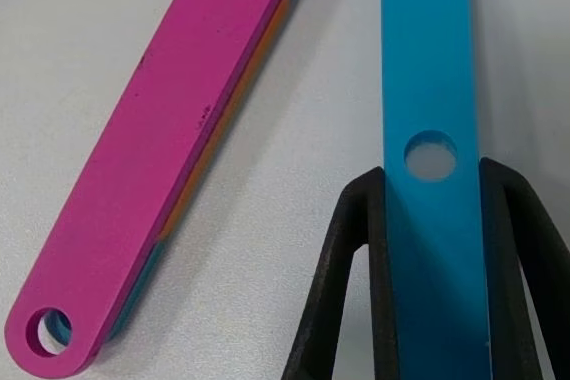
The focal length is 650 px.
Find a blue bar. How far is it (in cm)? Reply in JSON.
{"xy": [422, 37], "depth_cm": 12.8}
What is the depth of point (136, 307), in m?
0.14
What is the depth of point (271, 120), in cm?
14.2
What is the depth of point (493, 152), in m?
0.14
